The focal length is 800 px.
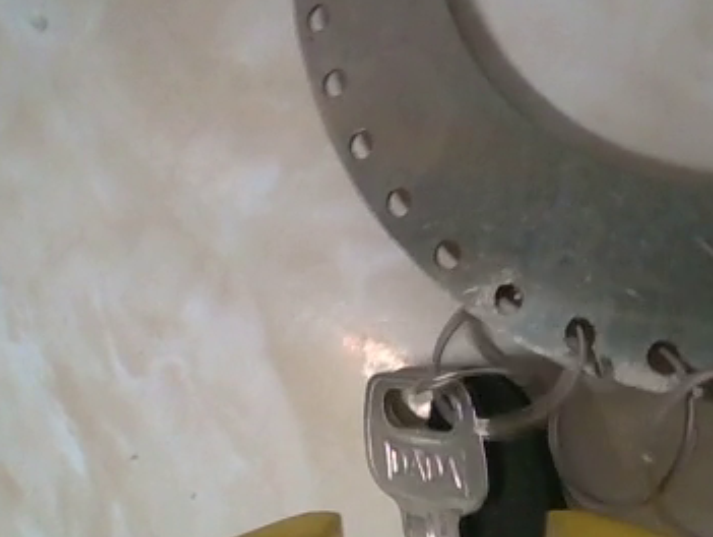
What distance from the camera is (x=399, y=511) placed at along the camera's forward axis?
0.128m

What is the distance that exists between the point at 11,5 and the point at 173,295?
80 millimetres

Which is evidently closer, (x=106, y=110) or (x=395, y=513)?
(x=395, y=513)

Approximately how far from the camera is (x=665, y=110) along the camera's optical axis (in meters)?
0.103

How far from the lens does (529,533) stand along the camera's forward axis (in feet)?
0.364

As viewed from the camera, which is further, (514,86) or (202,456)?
(202,456)

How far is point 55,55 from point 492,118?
0.103m

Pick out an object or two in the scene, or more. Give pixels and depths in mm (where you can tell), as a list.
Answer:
- small silver key (431,474): 116 mm
- keyring (575,387)

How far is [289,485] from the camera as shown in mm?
140

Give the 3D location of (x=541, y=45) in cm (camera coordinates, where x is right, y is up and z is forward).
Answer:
(2.7, 3.2, 11.3)

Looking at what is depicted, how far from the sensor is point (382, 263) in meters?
0.129

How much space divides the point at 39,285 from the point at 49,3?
0.197ft

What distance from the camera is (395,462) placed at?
0.127m

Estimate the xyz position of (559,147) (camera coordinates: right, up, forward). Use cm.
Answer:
(2.9, 1.7, 11.1)

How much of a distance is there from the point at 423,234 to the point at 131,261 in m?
0.066

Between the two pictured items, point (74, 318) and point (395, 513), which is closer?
point (395, 513)

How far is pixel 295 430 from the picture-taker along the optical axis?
13.9 centimetres

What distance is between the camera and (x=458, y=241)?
0.397 ft
